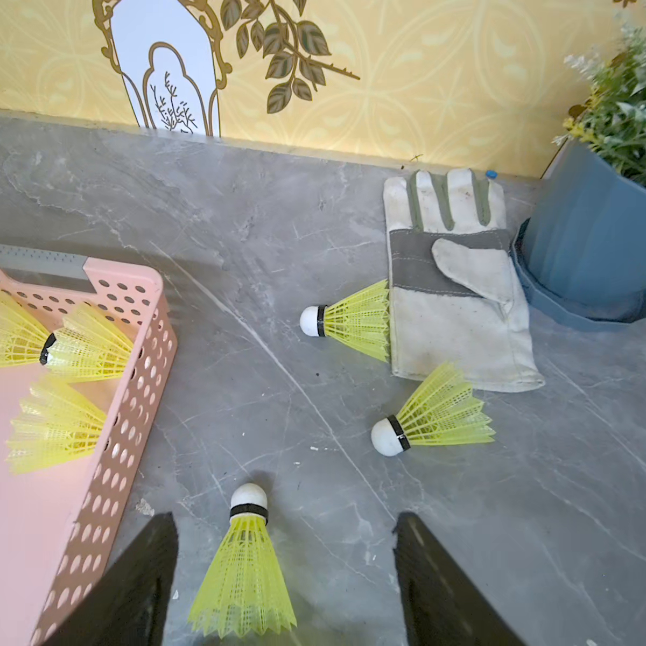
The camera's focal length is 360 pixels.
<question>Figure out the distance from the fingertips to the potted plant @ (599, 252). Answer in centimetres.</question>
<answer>34.7 cm from the fingertips.</answer>
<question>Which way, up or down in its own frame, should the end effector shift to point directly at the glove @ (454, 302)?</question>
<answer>The gripper should go down.</answer>
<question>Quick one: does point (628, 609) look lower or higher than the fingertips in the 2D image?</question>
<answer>In the 2D image, point (628, 609) appears lower than the fingertips.</answer>
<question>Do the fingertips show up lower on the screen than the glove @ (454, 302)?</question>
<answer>Yes.</answer>
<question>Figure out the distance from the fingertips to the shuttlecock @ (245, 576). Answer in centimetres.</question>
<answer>16.2 cm from the fingertips.</answer>
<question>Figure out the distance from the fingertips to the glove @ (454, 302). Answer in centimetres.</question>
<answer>32.4 cm from the fingertips.</answer>
